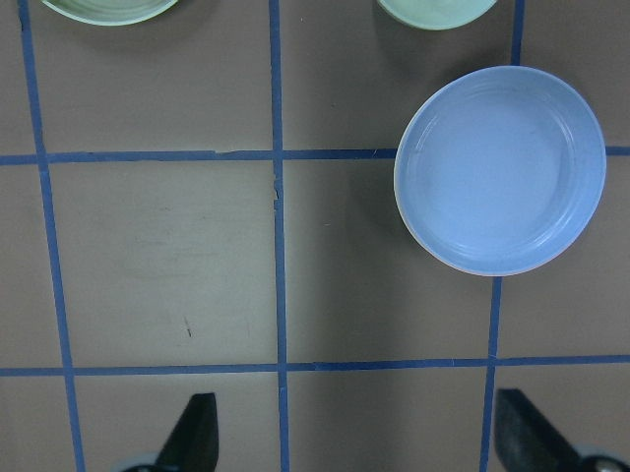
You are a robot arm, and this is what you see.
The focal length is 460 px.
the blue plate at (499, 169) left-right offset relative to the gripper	right: 6.9 inches
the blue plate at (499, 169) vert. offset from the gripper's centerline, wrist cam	up: 3.6 inches
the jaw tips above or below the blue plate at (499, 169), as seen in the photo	below
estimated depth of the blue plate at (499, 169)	18.8 inches
